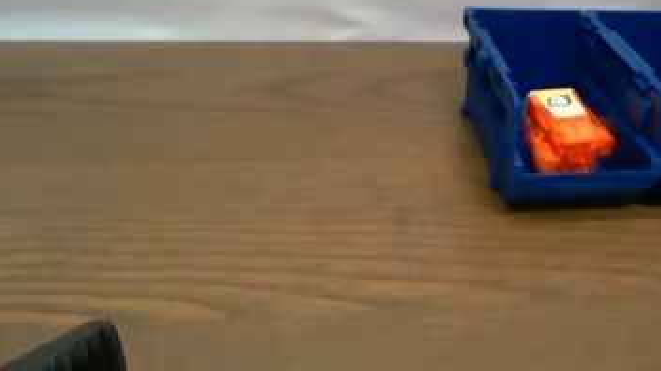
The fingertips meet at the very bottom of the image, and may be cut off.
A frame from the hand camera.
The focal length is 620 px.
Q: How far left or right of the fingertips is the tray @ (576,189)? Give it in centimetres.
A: 8.6 centimetres right to line up with the tray @ (576,189).
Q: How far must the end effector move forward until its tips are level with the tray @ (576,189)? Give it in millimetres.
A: 260 millimetres ahead.
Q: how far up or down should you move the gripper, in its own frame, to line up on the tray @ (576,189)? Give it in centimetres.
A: In the gripper's own frame, the vertical correction needed to align with the tray @ (576,189) is 12.4 centimetres down.
